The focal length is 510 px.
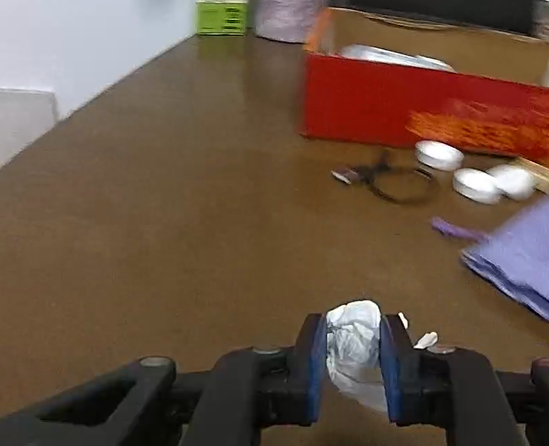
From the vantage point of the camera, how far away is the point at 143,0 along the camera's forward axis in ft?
2.668

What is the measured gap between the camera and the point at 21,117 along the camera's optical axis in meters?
0.992

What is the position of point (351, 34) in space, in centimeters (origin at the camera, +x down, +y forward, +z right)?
(-22.1, 56.8, 8.6)

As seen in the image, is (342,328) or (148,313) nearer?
(342,328)

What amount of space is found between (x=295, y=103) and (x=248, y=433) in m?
0.434

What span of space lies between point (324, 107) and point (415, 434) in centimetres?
27.2

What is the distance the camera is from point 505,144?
1.248 ft

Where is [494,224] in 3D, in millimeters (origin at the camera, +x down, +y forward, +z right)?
(2, 308, 140)

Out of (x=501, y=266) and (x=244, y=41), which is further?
(x=244, y=41)

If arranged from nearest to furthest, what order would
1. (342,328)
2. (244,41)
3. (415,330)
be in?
(342,328) < (415,330) < (244,41)

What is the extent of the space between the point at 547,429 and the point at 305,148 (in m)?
0.336

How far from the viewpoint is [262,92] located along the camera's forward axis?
50.2 cm

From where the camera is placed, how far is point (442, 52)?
0.558m

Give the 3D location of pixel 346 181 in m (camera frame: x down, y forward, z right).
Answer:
(-0.029, 0.347, 0.049)

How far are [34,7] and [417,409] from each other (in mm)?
1026

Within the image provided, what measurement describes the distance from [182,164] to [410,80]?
18.0 centimetres

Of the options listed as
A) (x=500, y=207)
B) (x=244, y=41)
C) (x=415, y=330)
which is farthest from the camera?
(x=244, y=41)

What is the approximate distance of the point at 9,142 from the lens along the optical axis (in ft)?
3.395

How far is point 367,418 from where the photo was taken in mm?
191

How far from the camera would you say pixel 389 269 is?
0.890 ft

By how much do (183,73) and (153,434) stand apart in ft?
1.694

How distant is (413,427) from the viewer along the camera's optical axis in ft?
0.609

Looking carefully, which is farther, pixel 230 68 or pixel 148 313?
pixel 230 68
